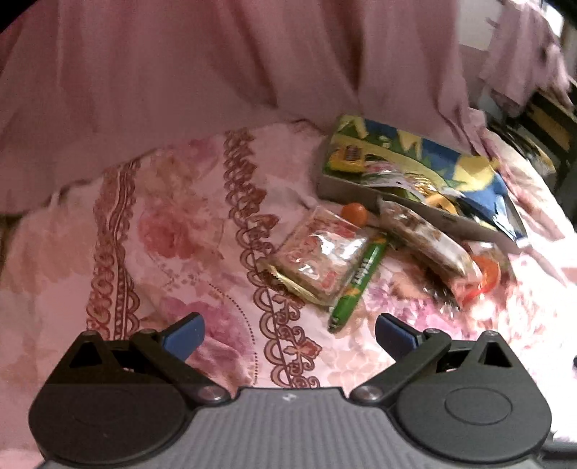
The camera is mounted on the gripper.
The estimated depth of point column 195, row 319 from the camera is 124 mm.
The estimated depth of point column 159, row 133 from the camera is 357 mm.
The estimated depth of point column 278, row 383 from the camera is 196 mm.
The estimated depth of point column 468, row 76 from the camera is 570 mm.
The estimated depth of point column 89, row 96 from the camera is 300 mm.
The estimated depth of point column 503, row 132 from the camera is 543 mm.
